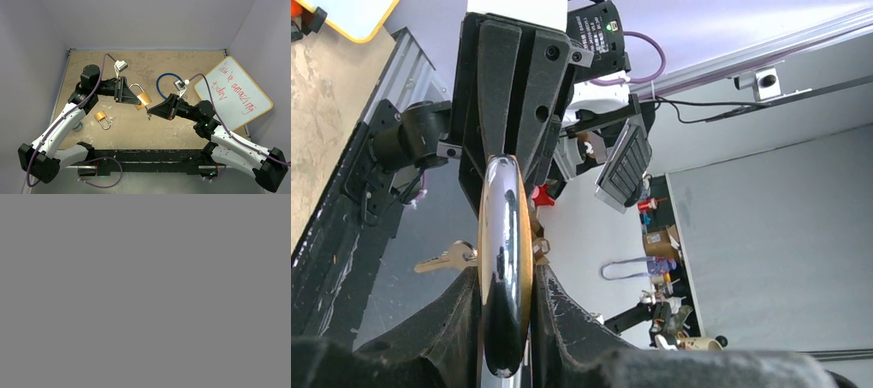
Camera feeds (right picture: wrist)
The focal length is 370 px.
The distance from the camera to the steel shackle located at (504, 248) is 11.4cm.
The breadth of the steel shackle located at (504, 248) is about 1.7cm.
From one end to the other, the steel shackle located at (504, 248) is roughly 7.0cm.
